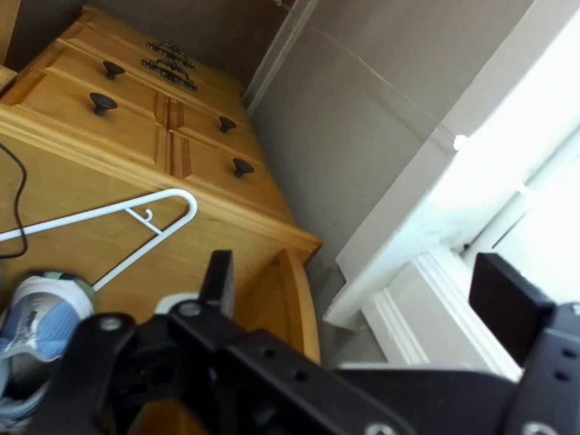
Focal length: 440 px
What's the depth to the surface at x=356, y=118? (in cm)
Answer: Around 65.6 centimeters.
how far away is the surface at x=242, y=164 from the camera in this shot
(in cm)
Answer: Depth: 57.0 centimeters.
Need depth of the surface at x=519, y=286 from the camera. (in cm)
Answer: It's roughly 13.4 centimeters from the lens.
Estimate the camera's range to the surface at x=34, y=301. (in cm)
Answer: Estimated at 42.0 centimeters.
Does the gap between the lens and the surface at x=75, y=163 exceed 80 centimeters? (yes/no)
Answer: No
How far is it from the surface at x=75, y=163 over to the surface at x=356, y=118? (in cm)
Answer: Somewhere around 40.0 centimeters.
